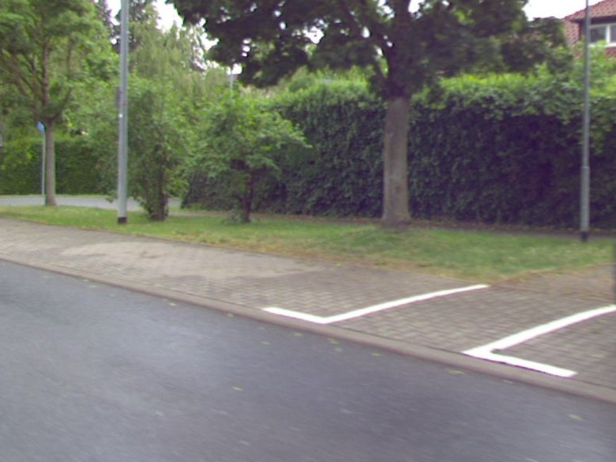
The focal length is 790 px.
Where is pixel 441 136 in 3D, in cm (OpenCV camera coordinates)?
(272, -185, 1580)

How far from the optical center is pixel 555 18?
11.0 metres

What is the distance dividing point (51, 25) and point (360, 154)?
26.0 ft

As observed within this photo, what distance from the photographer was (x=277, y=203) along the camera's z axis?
816 inches

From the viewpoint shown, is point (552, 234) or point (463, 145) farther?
point (463, 145)

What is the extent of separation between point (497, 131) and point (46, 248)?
26.8 feet

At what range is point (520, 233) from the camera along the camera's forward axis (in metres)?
13.9

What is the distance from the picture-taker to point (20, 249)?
39.0ft

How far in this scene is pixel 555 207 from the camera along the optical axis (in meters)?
14.6

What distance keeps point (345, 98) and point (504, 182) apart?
422 cm

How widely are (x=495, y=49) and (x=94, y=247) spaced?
635 centimetres

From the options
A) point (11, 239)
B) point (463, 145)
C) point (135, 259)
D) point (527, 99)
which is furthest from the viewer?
point (463, 145)

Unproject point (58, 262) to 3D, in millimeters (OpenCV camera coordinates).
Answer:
(-3046, 354, 10471)

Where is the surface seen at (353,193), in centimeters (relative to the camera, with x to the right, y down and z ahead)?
(108, -82, 1821)

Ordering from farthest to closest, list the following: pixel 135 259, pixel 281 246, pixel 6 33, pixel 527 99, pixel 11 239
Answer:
1. pixel 6 33
2. pixel 527 99
3. pixel 11 239
4. pixel 281 246
5. pixel 135 259

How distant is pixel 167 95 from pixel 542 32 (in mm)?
7971

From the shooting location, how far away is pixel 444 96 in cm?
1559

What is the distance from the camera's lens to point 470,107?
1505cm

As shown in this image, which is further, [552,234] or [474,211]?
[474,211]

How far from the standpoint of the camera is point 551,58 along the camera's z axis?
10713mm

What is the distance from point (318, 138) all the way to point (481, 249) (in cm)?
853

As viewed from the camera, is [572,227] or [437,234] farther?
[572,227]

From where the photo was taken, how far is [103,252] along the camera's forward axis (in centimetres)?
1121
